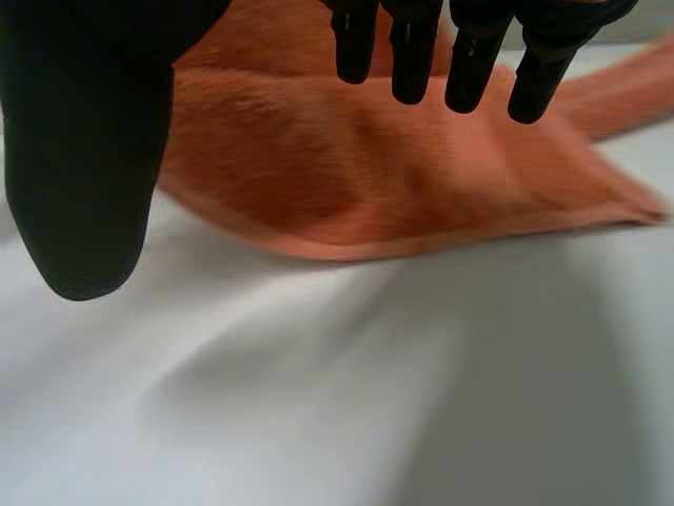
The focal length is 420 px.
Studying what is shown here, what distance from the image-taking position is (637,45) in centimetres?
57.2
